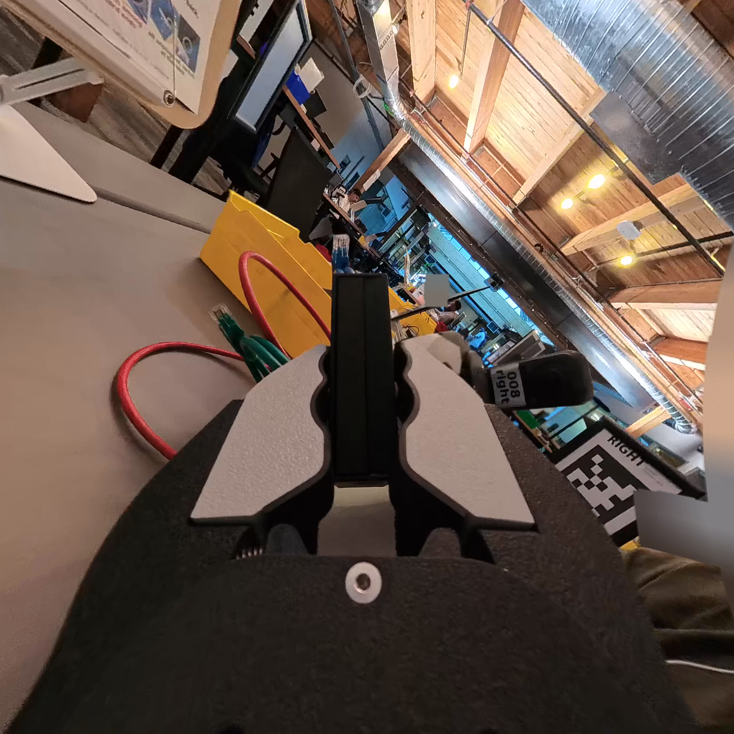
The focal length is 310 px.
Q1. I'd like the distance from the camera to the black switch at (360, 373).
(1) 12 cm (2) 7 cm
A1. (1) 12 cm

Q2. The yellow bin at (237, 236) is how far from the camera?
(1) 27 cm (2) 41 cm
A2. (2) 41 cm

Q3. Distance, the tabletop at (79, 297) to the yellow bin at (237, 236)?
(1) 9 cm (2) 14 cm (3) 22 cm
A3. (3) 22 cm

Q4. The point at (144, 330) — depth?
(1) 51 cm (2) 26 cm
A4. (2) 26 cm

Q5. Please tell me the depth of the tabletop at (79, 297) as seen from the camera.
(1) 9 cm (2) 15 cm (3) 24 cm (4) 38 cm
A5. (3) 24 cm

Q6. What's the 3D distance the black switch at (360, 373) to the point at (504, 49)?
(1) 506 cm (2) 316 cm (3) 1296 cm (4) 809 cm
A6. (1) 506 cm

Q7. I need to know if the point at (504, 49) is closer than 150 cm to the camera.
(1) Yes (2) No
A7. (2) No

